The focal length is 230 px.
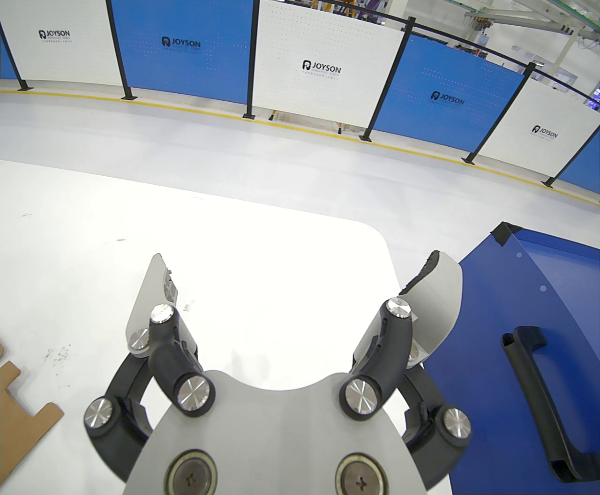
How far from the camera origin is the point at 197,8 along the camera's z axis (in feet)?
6.10

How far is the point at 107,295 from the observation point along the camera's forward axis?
0.927 feet

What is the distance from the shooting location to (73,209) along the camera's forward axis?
0.37 meters

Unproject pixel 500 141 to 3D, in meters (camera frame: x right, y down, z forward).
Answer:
(2.737, -1.296, 2.406)

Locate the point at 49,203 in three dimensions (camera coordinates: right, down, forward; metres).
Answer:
(-0.388, -0.077, 0.375)

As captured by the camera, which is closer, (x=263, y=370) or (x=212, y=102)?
(x=263, y=370)

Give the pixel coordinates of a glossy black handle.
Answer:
(539, 389)

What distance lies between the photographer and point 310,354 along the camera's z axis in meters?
0.26

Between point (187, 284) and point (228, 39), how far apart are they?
2.69m

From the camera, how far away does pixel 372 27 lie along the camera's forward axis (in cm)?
185.1

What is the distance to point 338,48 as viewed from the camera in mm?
1997

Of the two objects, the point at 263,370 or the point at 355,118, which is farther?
the point at 355,118

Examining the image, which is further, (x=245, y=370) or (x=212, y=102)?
(x=212, y=102)

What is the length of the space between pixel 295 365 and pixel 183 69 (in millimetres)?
2960

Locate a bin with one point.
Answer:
(516, 290)

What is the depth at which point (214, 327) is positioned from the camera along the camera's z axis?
0.887ft

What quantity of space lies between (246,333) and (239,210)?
0.23 metres

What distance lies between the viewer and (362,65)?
2.07 m

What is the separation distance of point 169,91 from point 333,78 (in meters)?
1.76
